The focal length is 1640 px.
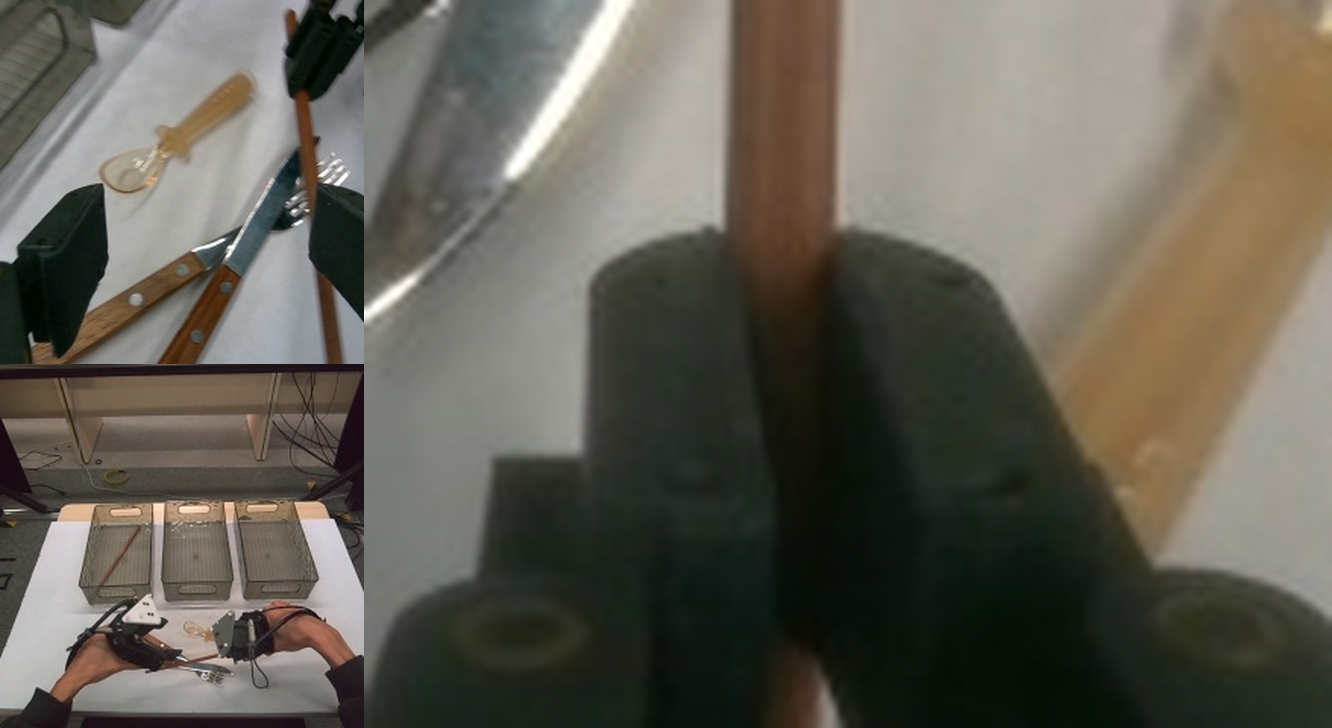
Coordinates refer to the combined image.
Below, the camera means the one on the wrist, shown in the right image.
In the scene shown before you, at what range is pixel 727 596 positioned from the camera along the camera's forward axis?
6.8 cm

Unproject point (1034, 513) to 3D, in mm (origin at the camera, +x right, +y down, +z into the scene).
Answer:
(7, 6, 69)

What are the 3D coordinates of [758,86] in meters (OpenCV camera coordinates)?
(-0.005, -0.015, 0.087)

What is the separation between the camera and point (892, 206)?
0.156 m

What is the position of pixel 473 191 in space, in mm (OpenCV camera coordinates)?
(-34, -16, 144)

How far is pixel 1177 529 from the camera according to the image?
6.70 inches

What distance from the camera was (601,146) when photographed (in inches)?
5.80

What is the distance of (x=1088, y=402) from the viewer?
153mm

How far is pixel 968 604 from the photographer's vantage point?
0.069 meters

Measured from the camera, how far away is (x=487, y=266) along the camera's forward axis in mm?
145

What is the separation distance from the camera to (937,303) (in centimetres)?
8.7

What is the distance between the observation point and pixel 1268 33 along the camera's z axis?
0.522 ft

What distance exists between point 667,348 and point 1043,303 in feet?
0.279

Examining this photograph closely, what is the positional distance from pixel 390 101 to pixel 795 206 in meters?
0.066
